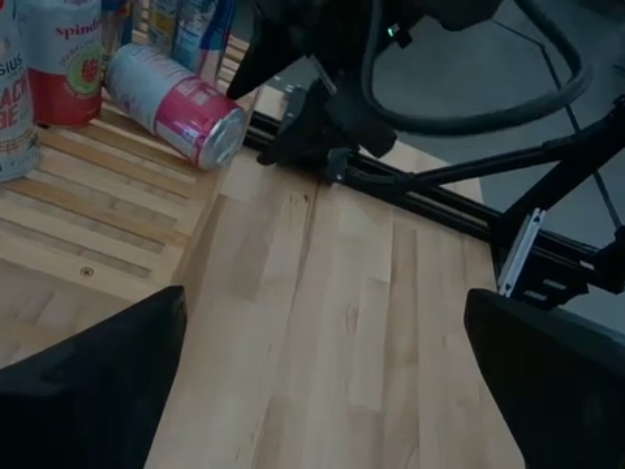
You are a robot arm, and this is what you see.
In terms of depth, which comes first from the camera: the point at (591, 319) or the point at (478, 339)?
point at (478, 339)
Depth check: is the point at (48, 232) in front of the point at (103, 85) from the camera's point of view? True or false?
true
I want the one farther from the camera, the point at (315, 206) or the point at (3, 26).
point at (315, 206)
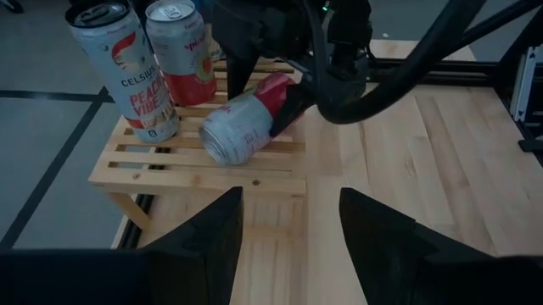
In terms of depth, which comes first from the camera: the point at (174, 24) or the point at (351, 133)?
point at (174, 24)
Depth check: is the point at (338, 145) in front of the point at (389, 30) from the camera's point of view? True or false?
true
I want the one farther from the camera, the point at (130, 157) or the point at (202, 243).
point at (130, 157)
